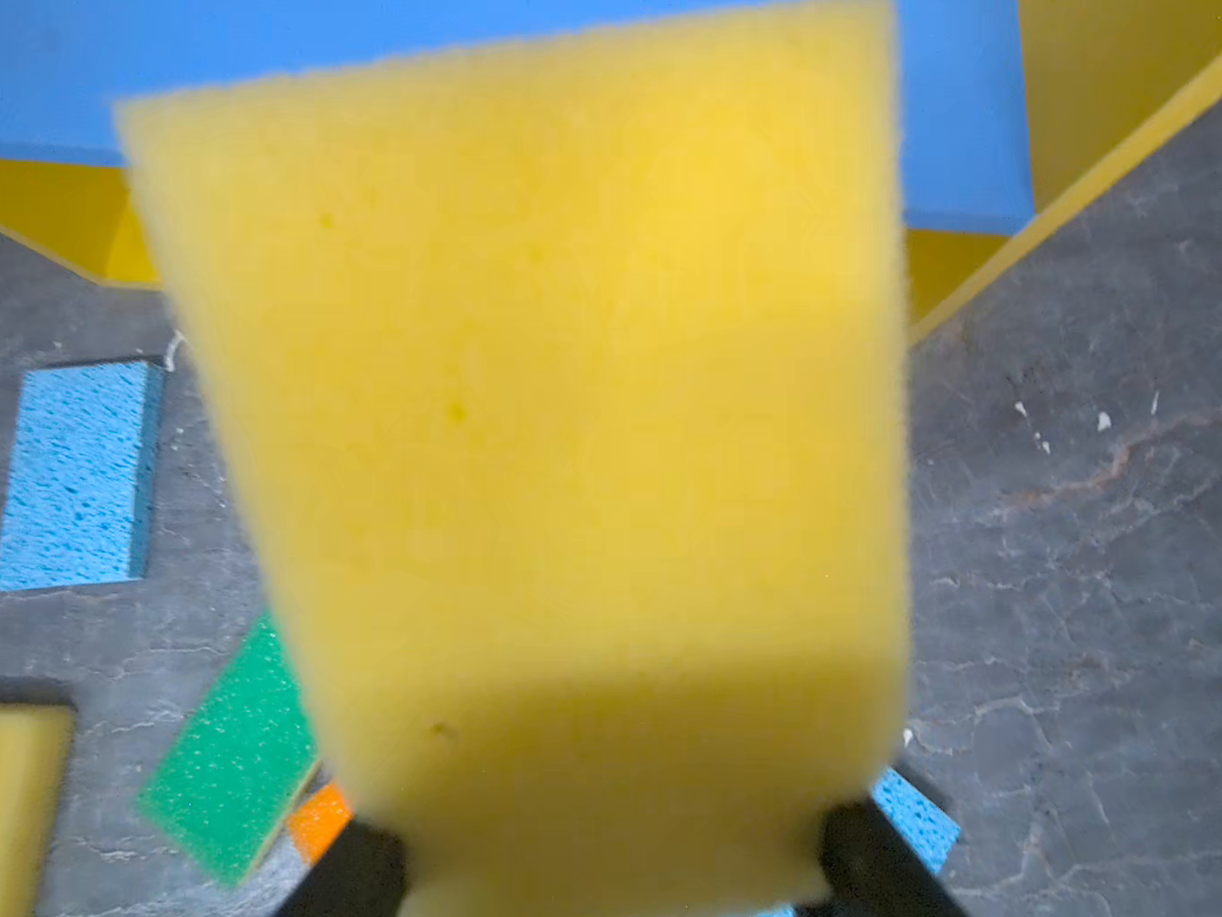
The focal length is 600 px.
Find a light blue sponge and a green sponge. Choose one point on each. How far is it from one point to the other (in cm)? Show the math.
Light blue sponge: pixel (78, 508), depth ≈ 34.5 cm
Green sponge: pixel (238, 766), depth ≈ 30.3 cm
Difference in the image plane ≈ 16.5 cm
Depth difference = 34.5 - 30.3 = 4.2 cm
Total distance = √(difference in the image plane² + depth difference²) = √(16.5² + 4.2²) = 17.0 cm
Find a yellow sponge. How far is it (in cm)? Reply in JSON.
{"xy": [536, 270], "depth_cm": 5.8}
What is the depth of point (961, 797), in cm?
30.9
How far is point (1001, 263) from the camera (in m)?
0.256
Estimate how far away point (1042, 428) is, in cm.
35.2
